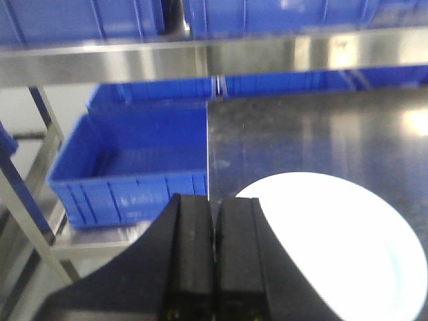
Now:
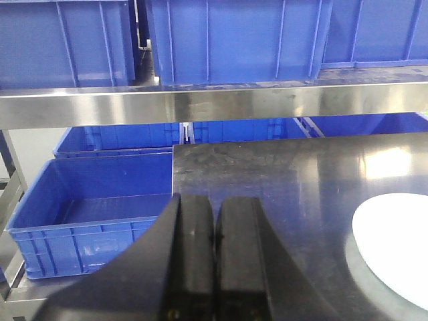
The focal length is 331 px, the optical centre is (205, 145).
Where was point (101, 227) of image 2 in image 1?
[137, 180]
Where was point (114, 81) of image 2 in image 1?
[141, 31]
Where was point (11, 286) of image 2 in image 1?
[55, 234]
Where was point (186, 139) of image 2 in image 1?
[218, 90]
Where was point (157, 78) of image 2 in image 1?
[188, 26]
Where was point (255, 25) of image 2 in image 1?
out of view
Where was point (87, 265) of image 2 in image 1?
[125, 215]
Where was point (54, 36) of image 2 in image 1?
out of view
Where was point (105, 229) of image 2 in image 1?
[141, 182]
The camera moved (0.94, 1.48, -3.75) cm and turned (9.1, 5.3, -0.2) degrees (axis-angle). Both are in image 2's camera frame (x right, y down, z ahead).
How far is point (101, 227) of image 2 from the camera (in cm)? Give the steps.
Same point in image 1: (137, 180)
Lens distortion: small
Corrected for the turn = (137, 180) rotated by (-9.1, -5.3, 0.2) degrees = (101, 236)
Disparity in y = 236 - 227 = 9 px, too small to triangulate
Depth by eye ~ 79.7 cm
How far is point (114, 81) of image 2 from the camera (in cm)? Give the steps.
Same point in image 1: (141, 31)
Lens distortion: small
Corrected for the turn = (141, 31) rotated by (-9.1, -5.3, 0.2) degrees = (112, 85)
Disparity in y = 85 - 81 = 4 px, too small to triangulate
Depth by eye ~ 60.5 cm
